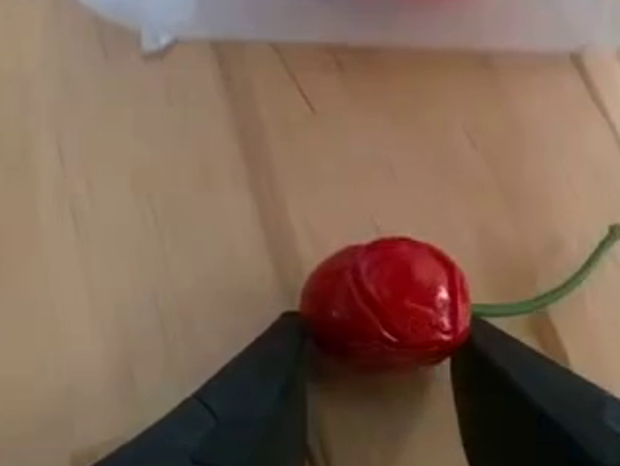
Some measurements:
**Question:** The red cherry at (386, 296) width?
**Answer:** Around 0.026 m

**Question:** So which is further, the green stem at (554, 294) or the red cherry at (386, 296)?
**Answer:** The green stem

